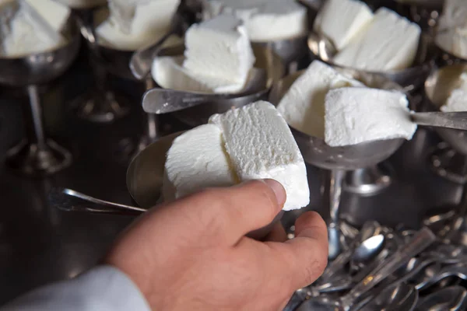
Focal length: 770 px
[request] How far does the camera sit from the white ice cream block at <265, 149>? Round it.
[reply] ~44cm
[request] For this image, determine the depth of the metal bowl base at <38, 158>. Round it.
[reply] ~71cm
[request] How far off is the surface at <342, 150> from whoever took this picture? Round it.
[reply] ~50cm
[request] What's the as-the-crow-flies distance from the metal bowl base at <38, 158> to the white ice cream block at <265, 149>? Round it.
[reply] ~33cm
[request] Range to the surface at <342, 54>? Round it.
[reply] ~63cm
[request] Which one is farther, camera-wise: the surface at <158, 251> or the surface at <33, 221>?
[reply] the surface at <33, 221>
